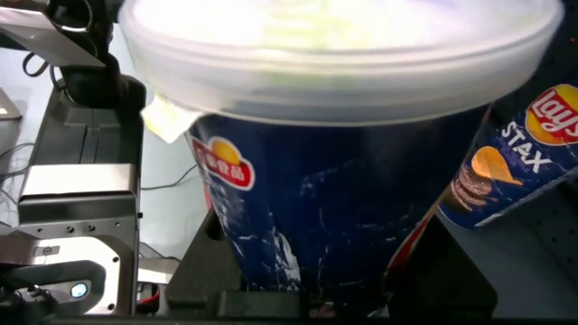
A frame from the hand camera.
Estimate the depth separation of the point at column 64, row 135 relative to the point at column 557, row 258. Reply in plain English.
149 millimeters farther.
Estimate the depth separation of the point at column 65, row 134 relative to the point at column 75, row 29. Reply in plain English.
67 millimeters farther.
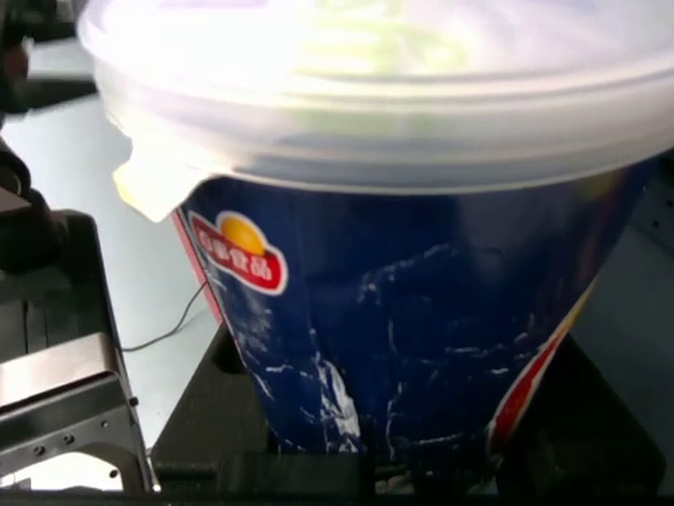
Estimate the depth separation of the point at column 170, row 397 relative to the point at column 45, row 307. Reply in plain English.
709 millimeters farther.
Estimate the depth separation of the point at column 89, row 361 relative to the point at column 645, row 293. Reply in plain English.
135 millimeters farther.
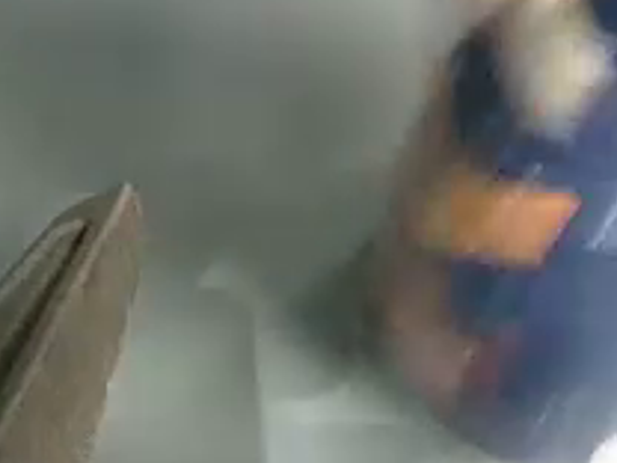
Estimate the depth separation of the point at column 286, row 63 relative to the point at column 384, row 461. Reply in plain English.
41 millimeters farther.
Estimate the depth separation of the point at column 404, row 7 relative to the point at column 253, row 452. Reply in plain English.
45 millimeters farther.
